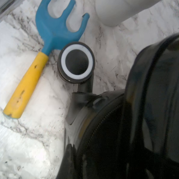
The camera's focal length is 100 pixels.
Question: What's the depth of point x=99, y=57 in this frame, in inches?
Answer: 8.2 inches

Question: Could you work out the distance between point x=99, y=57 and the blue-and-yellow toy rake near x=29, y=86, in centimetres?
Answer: 14.2 centimetres

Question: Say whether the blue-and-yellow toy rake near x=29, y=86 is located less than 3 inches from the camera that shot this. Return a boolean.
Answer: false

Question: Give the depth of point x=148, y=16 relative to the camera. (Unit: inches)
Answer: 10.1 inches

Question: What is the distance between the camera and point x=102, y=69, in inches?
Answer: 8.3 inches

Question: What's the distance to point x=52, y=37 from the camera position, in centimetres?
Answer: 14.5 centimetres

